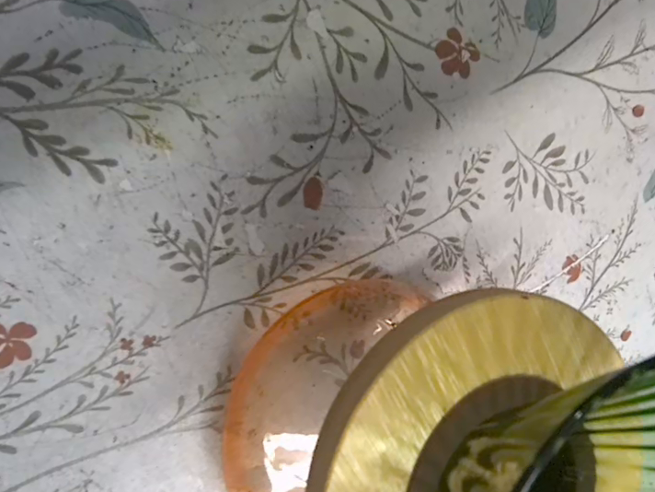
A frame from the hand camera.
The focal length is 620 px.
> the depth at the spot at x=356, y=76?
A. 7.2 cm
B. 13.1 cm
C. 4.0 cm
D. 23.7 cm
D
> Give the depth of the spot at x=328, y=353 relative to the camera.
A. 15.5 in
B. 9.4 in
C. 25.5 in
B
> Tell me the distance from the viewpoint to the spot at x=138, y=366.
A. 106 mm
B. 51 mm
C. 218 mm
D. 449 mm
C
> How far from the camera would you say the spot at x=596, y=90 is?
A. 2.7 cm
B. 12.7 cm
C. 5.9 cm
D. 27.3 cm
D
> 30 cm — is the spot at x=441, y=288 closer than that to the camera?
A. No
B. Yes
B
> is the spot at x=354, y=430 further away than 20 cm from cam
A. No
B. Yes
A
